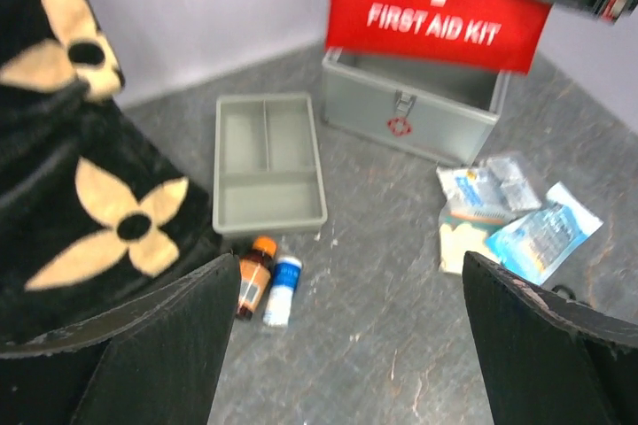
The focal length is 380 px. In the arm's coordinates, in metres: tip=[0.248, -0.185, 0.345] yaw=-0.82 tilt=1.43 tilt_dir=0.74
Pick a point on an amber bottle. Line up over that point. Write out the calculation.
Amber bottle: pixel (256, 261)
Where the gripper would land: (327, 381)
Offset right in the image ≈ -0.089 m
Offset up in the image ≈ 0.126 m
Image right, in the arm's axes = (cos(yaw), sin(yaw)) = (cos(-0.82), sin(-0.82)) = (0.682, -0.731)
Image up, in the arm's axes = (-sin(yaw), cos(yaw)) = (0.731, 0.682)
Move = offset right × image right + offset up × image up = -0.089 × (0.682, -0.731) + 0.126 × (0.731, 0.682) = (0.031, 0.151) m
Target = tip + move = (0.248, -0.185) + (0.031, 0.151) = (0.279, -0.034) m
Distance to move = √(0.031² + 0.151²) = 0.154 m
Already lined up (within 0.02 m)? 0.154 ≥ 0.02, so no
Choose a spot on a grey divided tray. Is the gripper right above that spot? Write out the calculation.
Grey divided tray: pixel (269, 195)
Where the gripper would land: (327, 381)
Offset right in the image ≈ -0.090 m
Offset up in the image ≈ 0.242 m
Image right, in the arm's axes = (cos(yaw), sin(yaw)) = (cos(-0.82), sin(-0.82)) = (0.682, -0.731)
Image up, in the arm's axes = (-sin(yaw), cos(yaw)) = (0.731, 0.682)
Move = offset right × image right + offset up × image up = -0.090 × (0.682, -0.731) + 0.242 × (0.731, 0.682) = (0.116, 0.231) m
Target = tip + move = (0.248, -0.185) + (0.116, 0.231) = (0.364, 0.046) m
Distance to move = √(0.116² + 0.231²) = 0.258 m
Lined up (within 0.02 m)? 0.258 ≥ 0.02, so no
